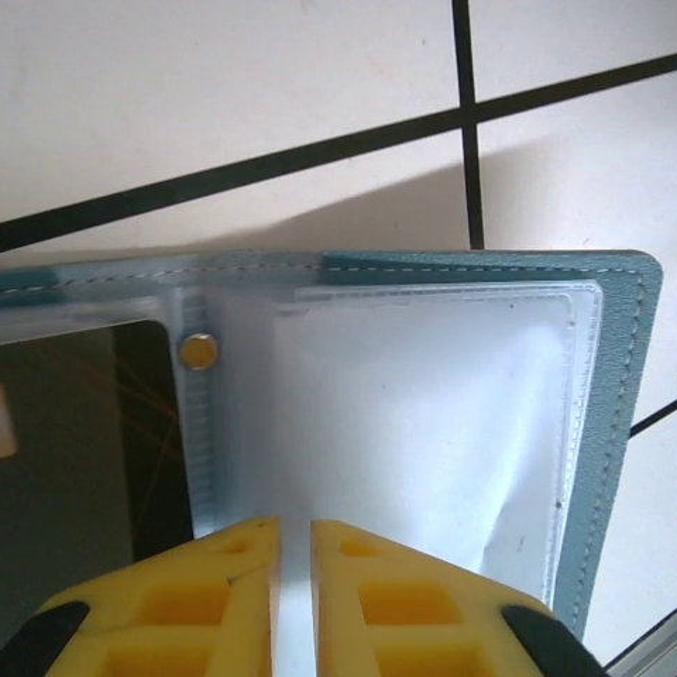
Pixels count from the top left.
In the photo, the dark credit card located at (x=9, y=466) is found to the left of the gripper.
